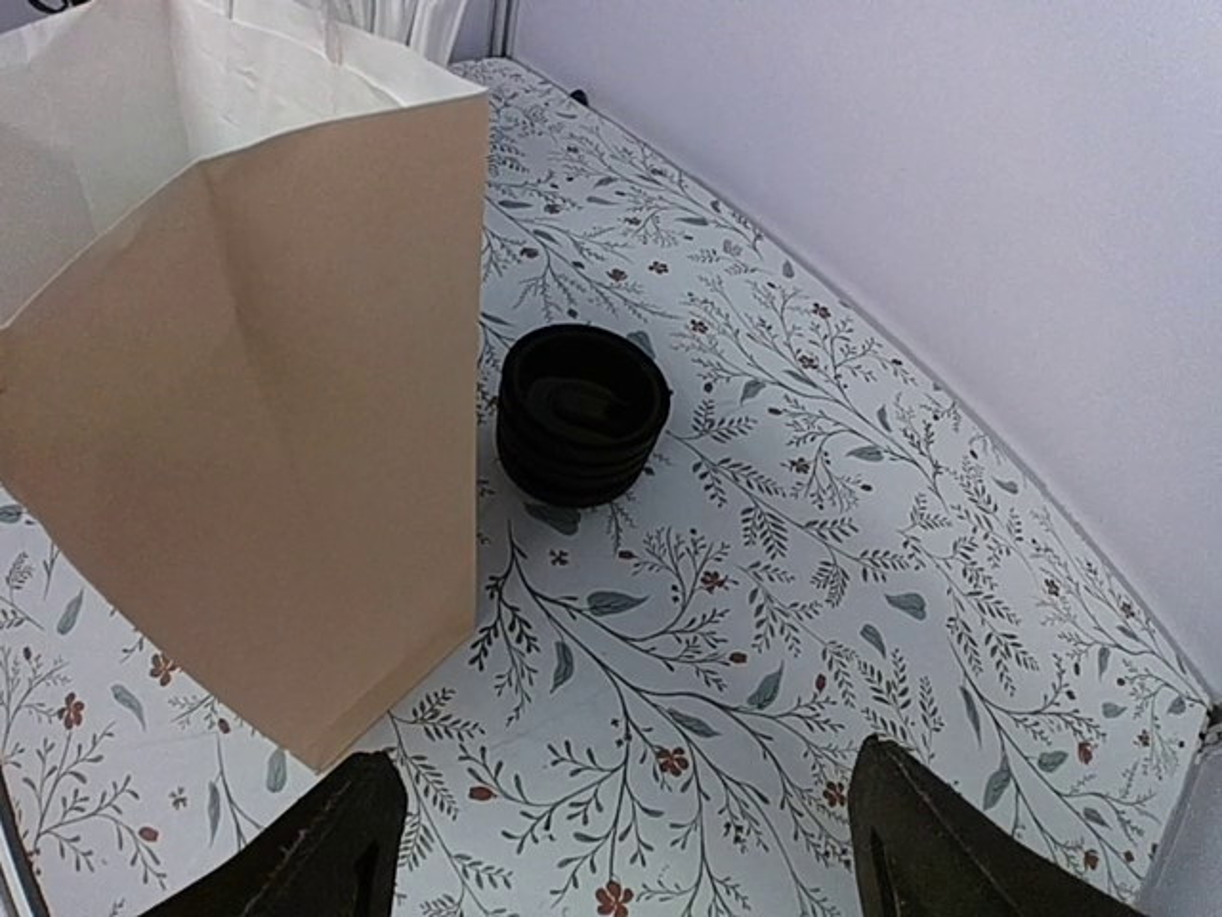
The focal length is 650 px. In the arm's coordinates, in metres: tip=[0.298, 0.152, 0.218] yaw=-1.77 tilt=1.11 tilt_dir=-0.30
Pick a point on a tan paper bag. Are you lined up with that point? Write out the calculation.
Tan paper bag: pixel (243, 182)
Where the gripper would land if it went straight down: (536, 850)
Offset right in the picture ≈ -0.071 m
Offset up in the picture ≈ 0.073 m
Picture right, in the arm's axes = (cos(yaw), sin(yaw)) = (cos(-1.77), sin(-1.77)) = (-0.198, -0.980)
Picture up, in the arm's axes = (-sin(yaw), cos(yaw)) = (0.980, -0.198)
Move = offset right * picture right + offset up * picture up = -0.071 * (-0.198, -0.980) + 0.073 * (0.980, -0.198) = (0.086, 0.055) m
Target = tip + move = (0.298, 0.152) + (0.086, 0.055) = (0.384, 0.207) m
Length of the move = sqrt(0.086^2 + 0.055^2) = 0.102 m
Lined up (within 0.02 m)? 0.102 >= 0.02, so no
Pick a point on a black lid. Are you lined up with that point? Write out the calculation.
Black lid: pixel (583, 411)
Where the gripper would land if it went straight down: (536, 850)
Offset right in the picture ≈ 0.012 m
Offset up in the picture ≈ 0.215 m
Picture right, in the arm's axes = (cos(yaw), sin(yaw)) = (cos(-1.77), sin(-1.77)) = (-0.198, -0.980)
Picture up, in the arm's axes = (-sin(yaw), cos(yaw)) = (0.980, -0.198)
Move = offset right * picture right + offset up * picture up = 0.012 * (-0.198, -0.980) + 0.215 * (0.980, -0.198) = (0.208, -0.054) m
Target = tip + move = (0.298, 0.152) + (0.208, -0.054) = (0.506, 0.098) m
Length of the move = sqrt(0.208^2 + (-0.054)^2) = 0.215 m
Lined up (within 0.02 m)? 0.215 >= 0.02, so no
